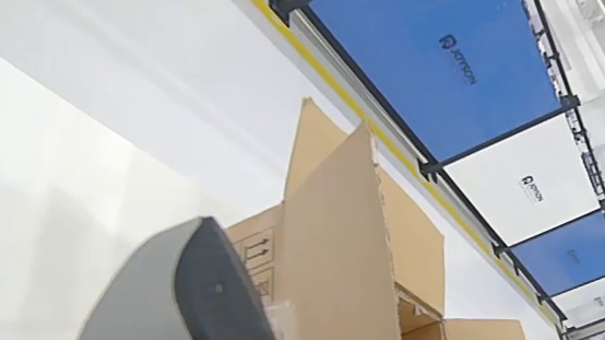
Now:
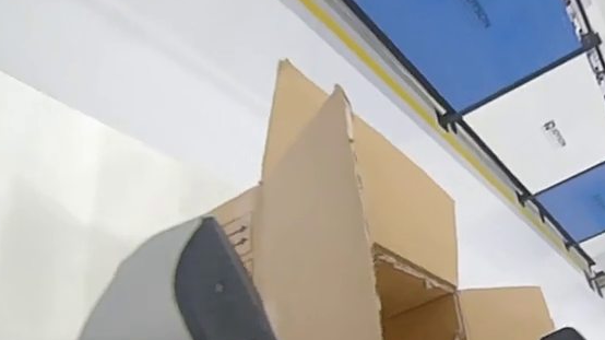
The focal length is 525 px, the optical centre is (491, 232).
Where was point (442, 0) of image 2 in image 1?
[431, 56]
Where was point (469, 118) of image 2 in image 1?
[449, 169]
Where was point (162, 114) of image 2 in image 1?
[155, 144]
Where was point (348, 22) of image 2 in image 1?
[340, 70]
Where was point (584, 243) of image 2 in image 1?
[557, 297]
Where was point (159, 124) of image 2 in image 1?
[152, 153]
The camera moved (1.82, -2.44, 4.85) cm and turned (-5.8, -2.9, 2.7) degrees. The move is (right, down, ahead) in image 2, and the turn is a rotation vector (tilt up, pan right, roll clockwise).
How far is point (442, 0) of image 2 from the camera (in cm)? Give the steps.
In image 1: (431, 56)
Lens distortion: small
Without the rotation = (431, 56) rotated by (5.8, 2.9, -2.7) degrees = (446, -2)
Parallax in x = 446 - 442 = 4 px, too small to triangulate
Depth by eye ≈ 272.6 cm
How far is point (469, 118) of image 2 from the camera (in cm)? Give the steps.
In image 1: (449, 169)
Lens distortion: small
Without the rotation = (449, 169) rotated by (5.8, 2.9, -2.7) degrees = (471, 116)
Parallax in x = 471 - 469 = 2 px, too small to triangulate
Depth by eye ≈ 362.7 cm
